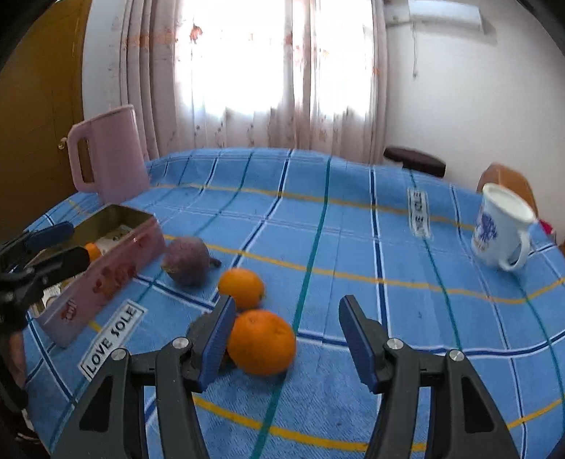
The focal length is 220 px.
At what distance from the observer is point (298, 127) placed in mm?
1386

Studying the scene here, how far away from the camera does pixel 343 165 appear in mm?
363

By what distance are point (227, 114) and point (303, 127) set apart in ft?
1.783

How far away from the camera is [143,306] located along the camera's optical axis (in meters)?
0.178

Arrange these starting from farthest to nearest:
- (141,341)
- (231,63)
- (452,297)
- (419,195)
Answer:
(231,63)
(419,195)
(452,297)
(141,341)

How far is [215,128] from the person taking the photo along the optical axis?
42.89 inches

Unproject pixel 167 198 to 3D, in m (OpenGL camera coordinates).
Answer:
(-0.227, 0.064, -0.396)

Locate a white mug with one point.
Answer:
(501, 228)

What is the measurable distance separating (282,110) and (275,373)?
144.3cm

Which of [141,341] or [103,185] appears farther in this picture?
[103,185]

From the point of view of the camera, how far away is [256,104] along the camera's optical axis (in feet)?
3.911

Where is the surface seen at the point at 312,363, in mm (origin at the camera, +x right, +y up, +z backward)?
(22, -97, -140)

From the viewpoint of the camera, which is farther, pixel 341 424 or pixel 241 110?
pixel 241 110

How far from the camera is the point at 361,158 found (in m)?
1.984

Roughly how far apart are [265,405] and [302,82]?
1.587m

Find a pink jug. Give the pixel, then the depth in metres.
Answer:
(109, 158), 0.358 metres

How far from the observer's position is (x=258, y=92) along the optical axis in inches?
45.58

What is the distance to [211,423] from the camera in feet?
0.319

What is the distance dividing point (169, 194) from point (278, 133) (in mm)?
1128
